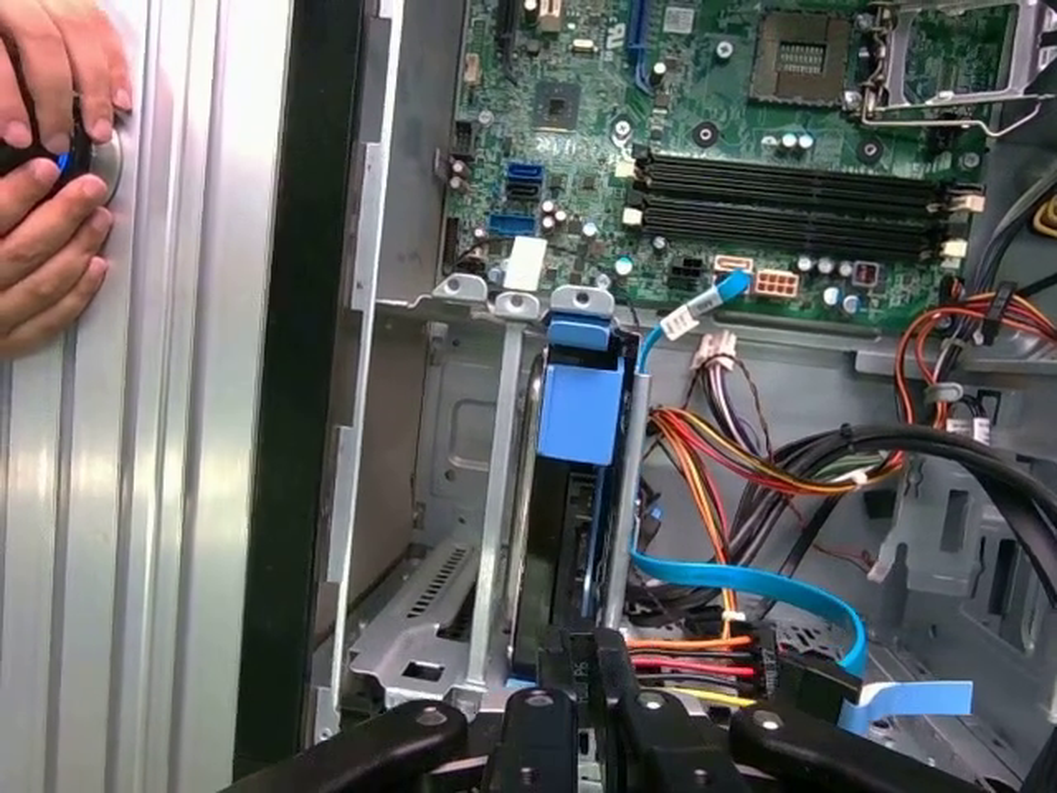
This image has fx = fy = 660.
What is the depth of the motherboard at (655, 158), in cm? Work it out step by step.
True span: about 24.6 cm
Edge pixels: (450, 151), (982, 170)
Span in the image = sqrt((982 - 450)^2 + (170 - 151)^2) = 532 px
Distance = focal length * true span / span in the image = 660 * 24.6 / 532 = 30.5 cm
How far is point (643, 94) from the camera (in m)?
0.308
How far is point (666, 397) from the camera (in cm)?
33.0
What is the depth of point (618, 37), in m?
0.308
